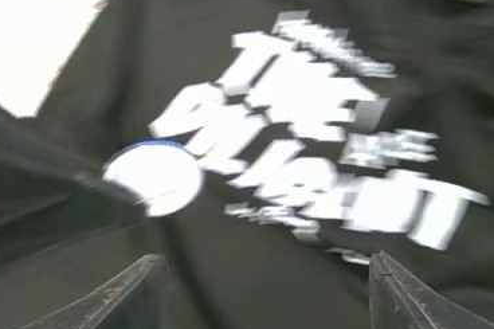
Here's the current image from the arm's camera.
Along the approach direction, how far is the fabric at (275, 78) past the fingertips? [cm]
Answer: approximately 21.8 centimetres
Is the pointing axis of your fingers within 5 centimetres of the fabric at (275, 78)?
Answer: no
